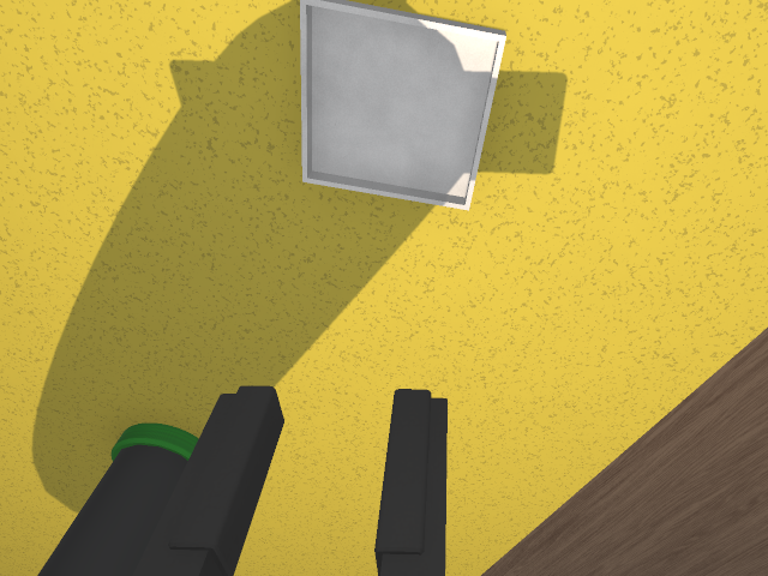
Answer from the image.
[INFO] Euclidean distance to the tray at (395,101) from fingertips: 20 cm
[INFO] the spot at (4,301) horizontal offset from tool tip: left: 32 cm
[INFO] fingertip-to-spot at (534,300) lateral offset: right: 9 cm
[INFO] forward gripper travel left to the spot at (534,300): 20 cm
